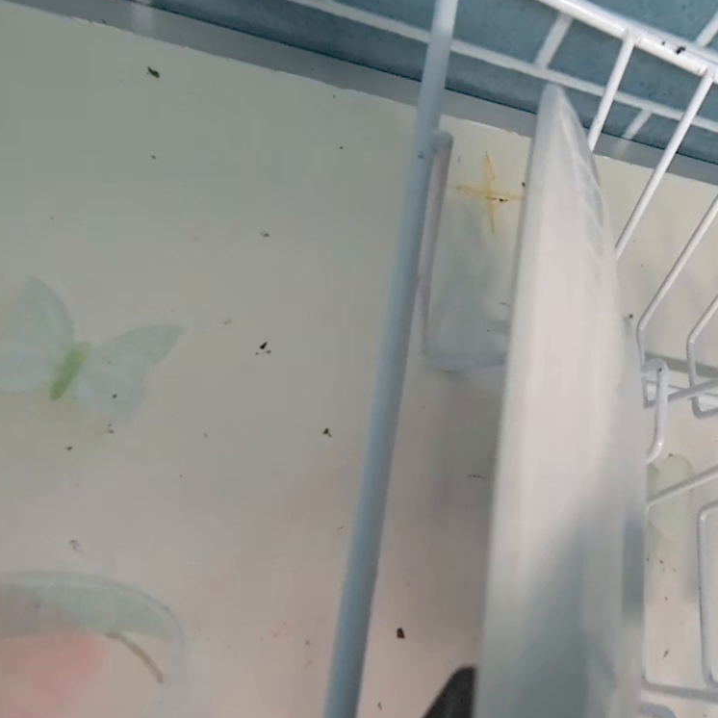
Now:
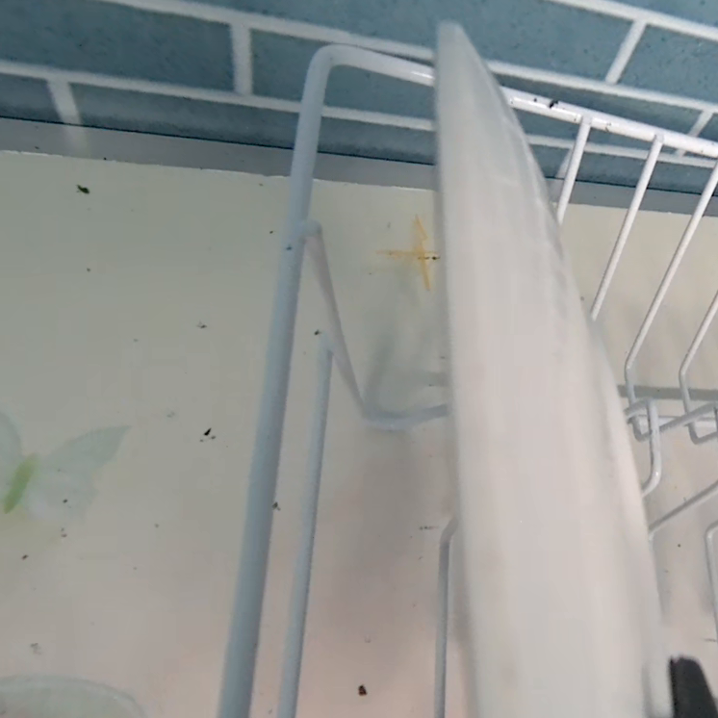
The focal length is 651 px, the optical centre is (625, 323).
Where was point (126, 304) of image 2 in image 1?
[190, 200]
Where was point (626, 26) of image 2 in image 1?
out of view
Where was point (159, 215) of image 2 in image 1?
[229, 112]
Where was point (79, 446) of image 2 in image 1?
[132, 340]
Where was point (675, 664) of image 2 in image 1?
moved
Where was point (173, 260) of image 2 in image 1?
[240, 161]
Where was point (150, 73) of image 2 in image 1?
out of view
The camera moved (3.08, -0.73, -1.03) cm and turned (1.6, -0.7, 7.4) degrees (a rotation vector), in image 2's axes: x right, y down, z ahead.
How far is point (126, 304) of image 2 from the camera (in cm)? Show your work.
In image 1: (190, 200)
Lens distortion: small
With the camera's turn undone = (190, 200) rotated by (-1.6, 0.7, -7.4) degrees = (192, 275)
Disparity in x = 192 - 126 = 66 px
Pixels from centre = 192 - 625 = -433 px
Depth = (focal length × move right - pixels from centre × move ahead) / disparity = (651 × 3.08 - (-433) × (-1.03)) / 66 = (2005.08 - 445.99) / 66 = 1559.09 / 66 = 23.6 cm
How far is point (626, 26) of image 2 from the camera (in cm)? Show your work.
In image 1: out of view, so can't triangulate
Depth ≈ 29.2 cm
